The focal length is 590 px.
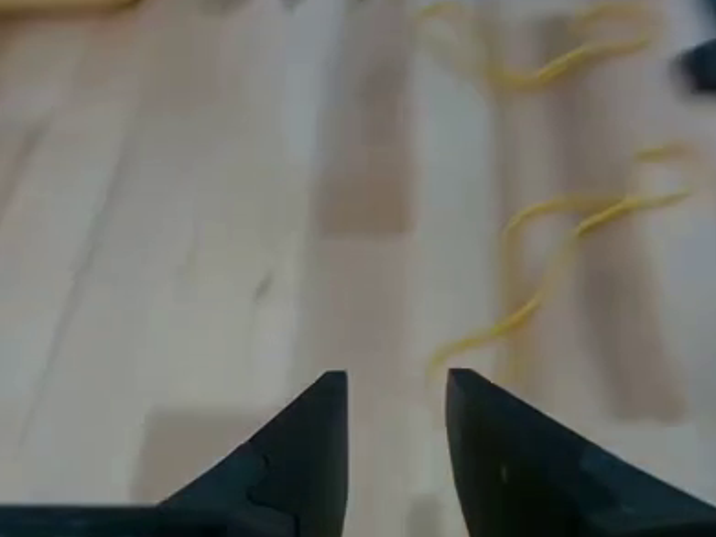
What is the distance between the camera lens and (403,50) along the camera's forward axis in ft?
0.98

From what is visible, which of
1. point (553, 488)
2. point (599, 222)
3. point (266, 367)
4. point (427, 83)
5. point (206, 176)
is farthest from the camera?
point (427, 83)

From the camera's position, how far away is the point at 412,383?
7.89 inches

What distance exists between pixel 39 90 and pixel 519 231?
25.0 centimetres

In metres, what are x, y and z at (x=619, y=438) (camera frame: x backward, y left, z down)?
(-0.185, -0.082, 0.054)

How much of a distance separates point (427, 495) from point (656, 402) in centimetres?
8.1

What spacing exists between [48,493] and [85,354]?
0.05m

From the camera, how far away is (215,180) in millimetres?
260

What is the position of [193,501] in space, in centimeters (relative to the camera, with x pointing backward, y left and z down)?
(-6.0, 1.7, 2.4)

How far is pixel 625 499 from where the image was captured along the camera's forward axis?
6.1cm

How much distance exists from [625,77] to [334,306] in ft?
0.58

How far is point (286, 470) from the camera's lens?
6.7cm

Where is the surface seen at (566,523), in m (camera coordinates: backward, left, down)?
(-0.062, -0.022, 0.027)

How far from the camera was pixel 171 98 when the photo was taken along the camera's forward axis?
29.4 centimetres

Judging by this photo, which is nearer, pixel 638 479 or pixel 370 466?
pixel 638 479

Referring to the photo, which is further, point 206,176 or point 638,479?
point 206,176

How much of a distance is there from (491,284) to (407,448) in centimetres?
6.9

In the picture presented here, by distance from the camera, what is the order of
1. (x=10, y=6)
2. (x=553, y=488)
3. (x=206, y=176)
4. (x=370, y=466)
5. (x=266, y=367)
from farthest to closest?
(x=10, y=6)
(x=206, y=176)
(x=266, y=367)
(x=370, y=466)
(x=553, y=488)

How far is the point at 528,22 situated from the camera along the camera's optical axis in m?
0.31

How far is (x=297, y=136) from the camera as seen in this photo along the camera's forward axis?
27.2 centimetres

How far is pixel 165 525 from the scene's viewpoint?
0.112 ft

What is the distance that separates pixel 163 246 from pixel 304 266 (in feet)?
0.20

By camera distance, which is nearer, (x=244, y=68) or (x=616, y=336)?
(x=616, y=336)
